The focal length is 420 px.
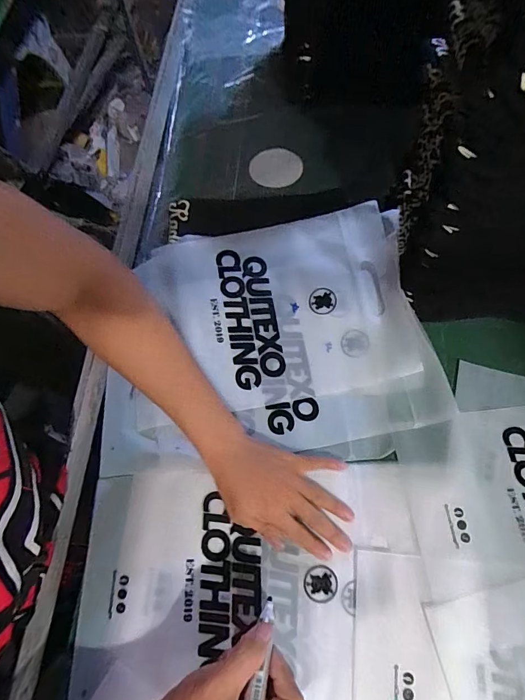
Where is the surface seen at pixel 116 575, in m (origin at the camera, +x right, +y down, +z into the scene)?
(-0.158, 0.251, 0.443)

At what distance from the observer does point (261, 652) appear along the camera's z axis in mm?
314

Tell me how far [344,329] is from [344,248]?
0.376 feet

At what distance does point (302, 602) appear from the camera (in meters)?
0.420

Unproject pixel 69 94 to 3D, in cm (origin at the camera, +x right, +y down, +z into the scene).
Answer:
(-90.2, -117.9, 216.4)

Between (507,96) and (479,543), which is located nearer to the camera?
(507,96)

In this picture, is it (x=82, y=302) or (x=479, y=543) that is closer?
(x=82, y=302)

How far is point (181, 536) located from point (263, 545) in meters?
0.093

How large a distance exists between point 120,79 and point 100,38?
172 mm

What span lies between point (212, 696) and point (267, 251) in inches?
19.42

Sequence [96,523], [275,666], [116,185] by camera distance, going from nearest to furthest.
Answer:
[275,666]
[96,523]
[116,185]

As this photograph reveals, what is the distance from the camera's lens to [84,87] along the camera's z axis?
2.211 metres

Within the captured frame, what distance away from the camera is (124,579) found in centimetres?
44.0

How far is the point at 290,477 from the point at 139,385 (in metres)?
0.189

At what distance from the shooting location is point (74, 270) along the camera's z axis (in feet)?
1.227

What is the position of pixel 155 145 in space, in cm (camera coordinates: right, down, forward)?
(-19.3, -36.4, 81.8)

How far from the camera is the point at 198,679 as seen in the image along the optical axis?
307 millimetres

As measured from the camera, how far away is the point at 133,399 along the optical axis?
1.786 ft

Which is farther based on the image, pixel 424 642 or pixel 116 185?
pixel 116 185

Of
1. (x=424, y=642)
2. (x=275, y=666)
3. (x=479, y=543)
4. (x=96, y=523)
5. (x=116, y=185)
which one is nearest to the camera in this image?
(x=275, y=666)

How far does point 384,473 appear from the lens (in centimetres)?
47.1

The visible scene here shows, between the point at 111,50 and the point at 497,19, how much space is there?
2369 millimetres

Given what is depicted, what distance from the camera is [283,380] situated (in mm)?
537
